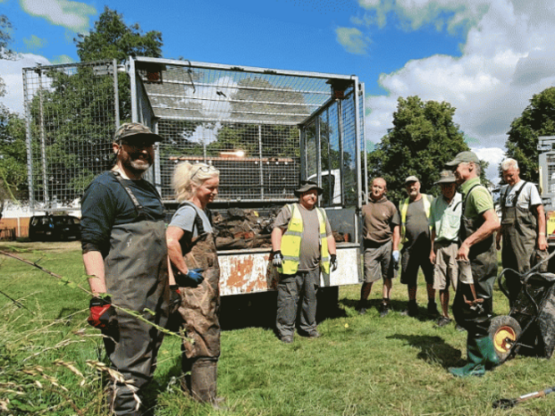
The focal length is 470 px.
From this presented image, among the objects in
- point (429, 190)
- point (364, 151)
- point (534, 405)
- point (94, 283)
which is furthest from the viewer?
point (429, 190)

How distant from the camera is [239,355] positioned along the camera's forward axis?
4.50 metres

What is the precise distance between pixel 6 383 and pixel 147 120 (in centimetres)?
510

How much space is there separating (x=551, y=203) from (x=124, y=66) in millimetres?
6511

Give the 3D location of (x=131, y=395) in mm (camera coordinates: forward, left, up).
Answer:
(2574, 780, -1012)

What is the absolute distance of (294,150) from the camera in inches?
306

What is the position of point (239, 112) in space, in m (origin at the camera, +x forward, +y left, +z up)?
(6.97, 0.56, 1.41)

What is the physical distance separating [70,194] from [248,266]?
2.02 metres

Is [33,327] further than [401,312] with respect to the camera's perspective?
No

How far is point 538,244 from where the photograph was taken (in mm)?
4582

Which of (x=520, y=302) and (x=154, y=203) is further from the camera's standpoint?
(x=520, y=302)

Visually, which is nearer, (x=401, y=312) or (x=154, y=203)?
(x=154, y=203)

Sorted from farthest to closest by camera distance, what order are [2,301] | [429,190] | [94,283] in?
[429,190]
[2,301]
[94,283]

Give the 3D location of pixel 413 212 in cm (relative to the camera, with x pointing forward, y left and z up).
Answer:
(608, -180, -5)

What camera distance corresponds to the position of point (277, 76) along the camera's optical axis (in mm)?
5460

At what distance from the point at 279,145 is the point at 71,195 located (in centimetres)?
357

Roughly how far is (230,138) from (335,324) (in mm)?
3448

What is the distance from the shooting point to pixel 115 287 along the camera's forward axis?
97.5 inches

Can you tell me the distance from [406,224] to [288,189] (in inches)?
91.2

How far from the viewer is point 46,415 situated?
1769 millimetres

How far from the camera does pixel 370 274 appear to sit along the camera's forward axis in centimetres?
608

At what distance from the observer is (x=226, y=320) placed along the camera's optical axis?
20.4 feet

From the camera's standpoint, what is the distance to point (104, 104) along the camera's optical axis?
484 cm
